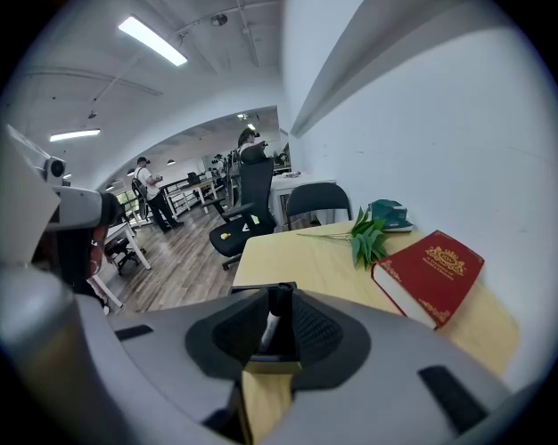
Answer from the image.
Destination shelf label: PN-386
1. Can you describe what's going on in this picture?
A gripper is held over a light wooden table with a few items on it, in a bright workspace with chairs, desks and people in the background.
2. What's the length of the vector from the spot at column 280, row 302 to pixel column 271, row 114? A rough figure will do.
Roughly 4.7 m in a straight line.
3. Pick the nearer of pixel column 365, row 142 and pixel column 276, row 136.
pixel column 365, row 142
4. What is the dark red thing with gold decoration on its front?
A thick hardcover book
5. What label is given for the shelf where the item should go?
PN-386
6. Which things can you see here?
A table, a red book, green leaves, a dark green item, chairs, desks, people, ceiling lights and part of a gripper.
